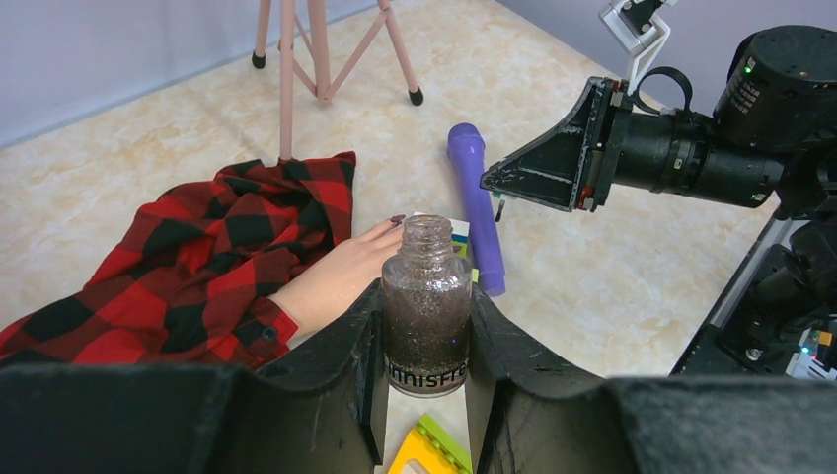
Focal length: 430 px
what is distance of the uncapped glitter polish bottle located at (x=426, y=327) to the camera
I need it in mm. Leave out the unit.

103

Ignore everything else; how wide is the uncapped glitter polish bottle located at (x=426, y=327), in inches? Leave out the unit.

0.9

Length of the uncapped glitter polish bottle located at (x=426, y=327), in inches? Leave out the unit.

1.9

